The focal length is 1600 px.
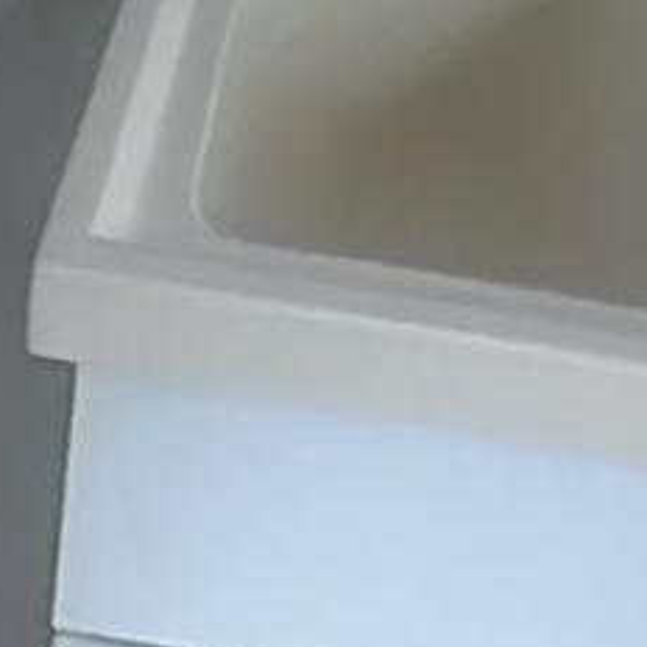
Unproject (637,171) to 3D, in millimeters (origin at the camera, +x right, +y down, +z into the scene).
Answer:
(189, -92, 980)

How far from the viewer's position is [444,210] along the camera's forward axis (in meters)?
1.088

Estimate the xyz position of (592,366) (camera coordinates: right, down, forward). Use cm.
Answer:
(11.3, 1.8, 68.8)

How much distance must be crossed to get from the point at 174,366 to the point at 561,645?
0.907 ft

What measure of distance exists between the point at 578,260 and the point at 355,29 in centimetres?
20.8

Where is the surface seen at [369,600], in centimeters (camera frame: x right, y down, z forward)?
(2.3, 14.1, 84.2)

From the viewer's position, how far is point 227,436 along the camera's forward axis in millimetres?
753

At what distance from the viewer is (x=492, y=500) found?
77.8cm

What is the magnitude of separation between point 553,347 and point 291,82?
1.477 ft

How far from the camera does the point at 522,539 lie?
800 mm

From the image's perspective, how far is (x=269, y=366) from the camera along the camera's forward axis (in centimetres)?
70.0

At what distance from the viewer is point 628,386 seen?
0.693 metres

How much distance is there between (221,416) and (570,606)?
0.214m

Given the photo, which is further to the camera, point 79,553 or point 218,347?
point 79,553

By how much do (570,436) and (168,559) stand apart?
22.4cm

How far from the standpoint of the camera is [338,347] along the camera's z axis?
0.682m

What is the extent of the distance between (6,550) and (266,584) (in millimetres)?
497

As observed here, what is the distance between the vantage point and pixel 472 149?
1.049m

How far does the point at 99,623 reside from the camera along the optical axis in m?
0.856

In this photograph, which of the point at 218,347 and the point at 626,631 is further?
the point at 626,631
